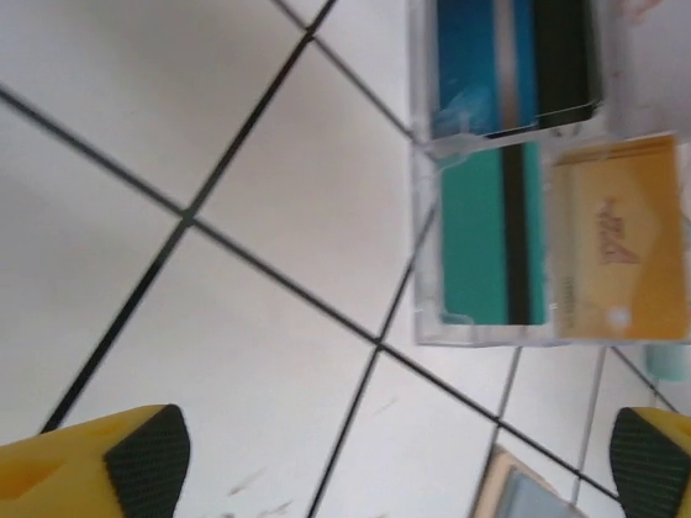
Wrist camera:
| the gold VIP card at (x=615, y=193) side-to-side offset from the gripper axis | Right: 103 mm. |
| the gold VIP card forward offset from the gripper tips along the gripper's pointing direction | 151 mm. |
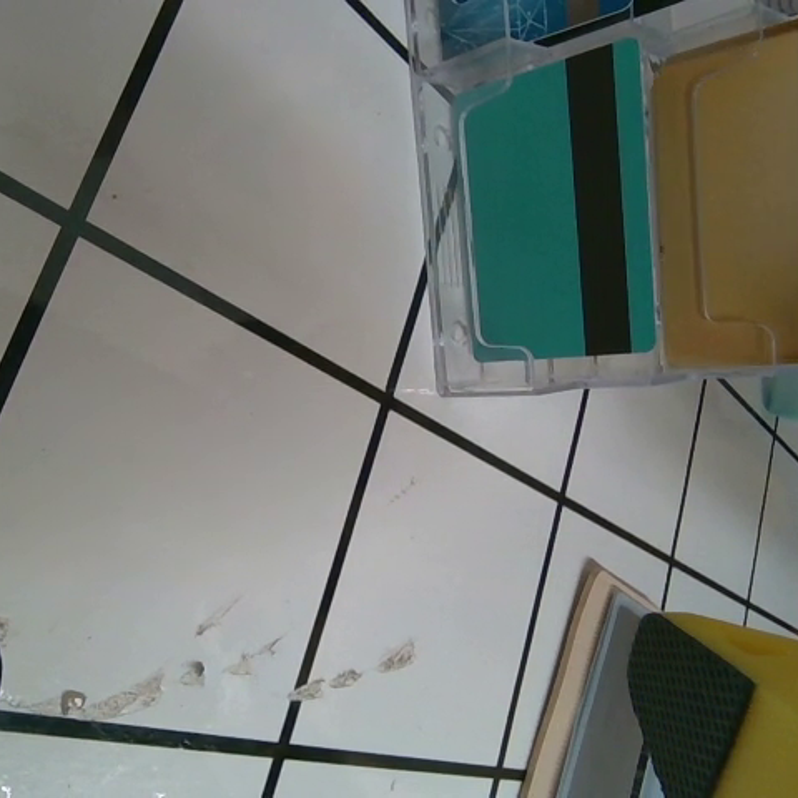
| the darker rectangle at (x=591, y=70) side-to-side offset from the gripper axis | Right: 78 mm. |
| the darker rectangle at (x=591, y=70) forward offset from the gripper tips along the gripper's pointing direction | 135 mm. |
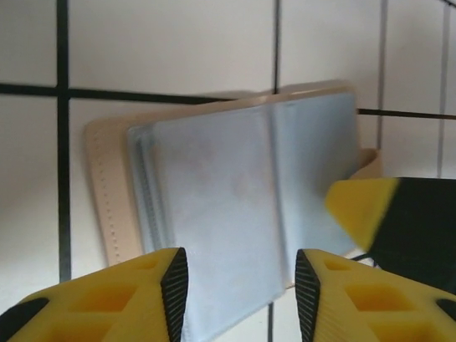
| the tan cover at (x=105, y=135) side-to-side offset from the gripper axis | Left: 51 mm. |
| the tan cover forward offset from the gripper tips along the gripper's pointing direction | 43 mm. |
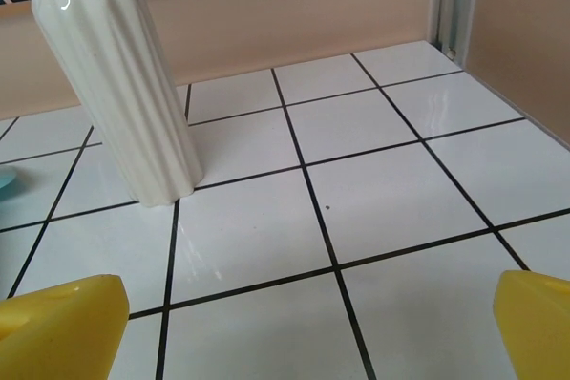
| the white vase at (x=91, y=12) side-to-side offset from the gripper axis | Left: 115 mm. |
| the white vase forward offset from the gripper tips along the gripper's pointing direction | 143 mm. |
